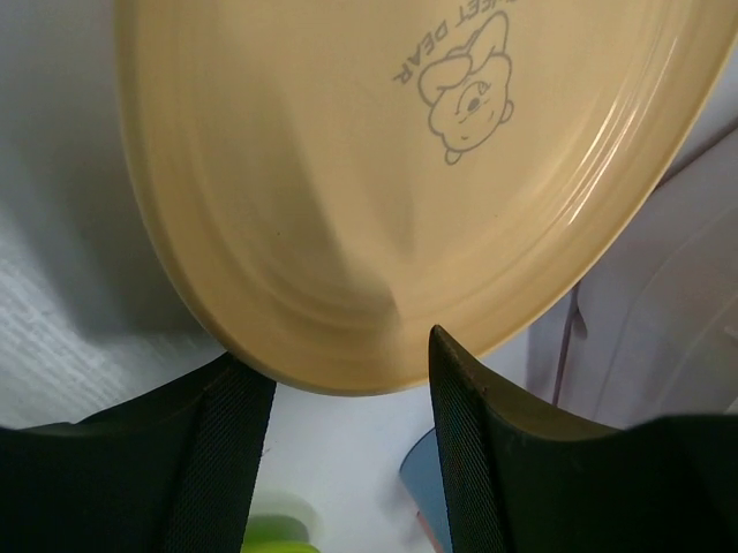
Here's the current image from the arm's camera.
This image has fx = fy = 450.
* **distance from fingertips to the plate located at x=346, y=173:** 2.1 inches
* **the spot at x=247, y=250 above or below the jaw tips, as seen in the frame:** above
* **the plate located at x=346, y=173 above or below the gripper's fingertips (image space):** above
